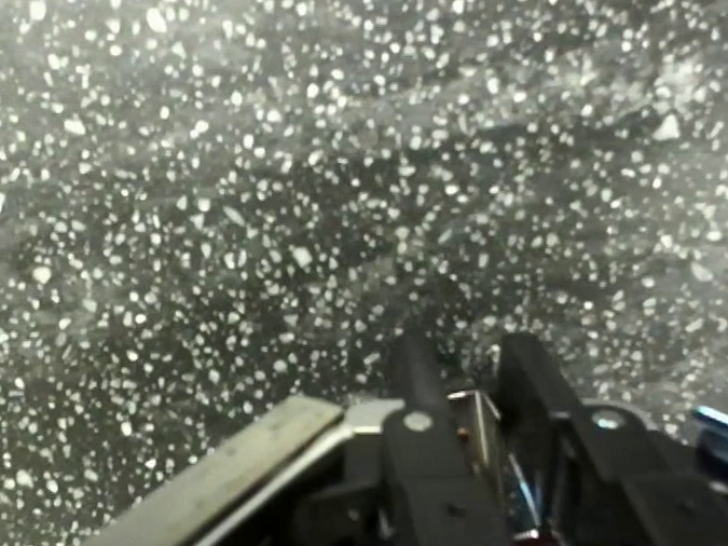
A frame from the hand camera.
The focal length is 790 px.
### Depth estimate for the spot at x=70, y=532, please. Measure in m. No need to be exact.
Approx. 0.18 metres

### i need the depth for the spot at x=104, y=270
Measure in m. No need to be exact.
Approx. 0.16 metres

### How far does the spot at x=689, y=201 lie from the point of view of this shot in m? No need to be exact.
Approx. 0.17 metres

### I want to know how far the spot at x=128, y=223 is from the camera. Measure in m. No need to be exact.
Approx. 0.16 metres

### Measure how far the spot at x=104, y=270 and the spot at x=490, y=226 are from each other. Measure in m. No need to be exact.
Approx. 0.08 metres

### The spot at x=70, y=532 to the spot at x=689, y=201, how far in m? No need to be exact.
Approx. 0.16 metres

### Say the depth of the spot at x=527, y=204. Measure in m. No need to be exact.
Approx. 0.17 metres

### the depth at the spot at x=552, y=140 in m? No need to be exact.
Approx. 0.17 metres

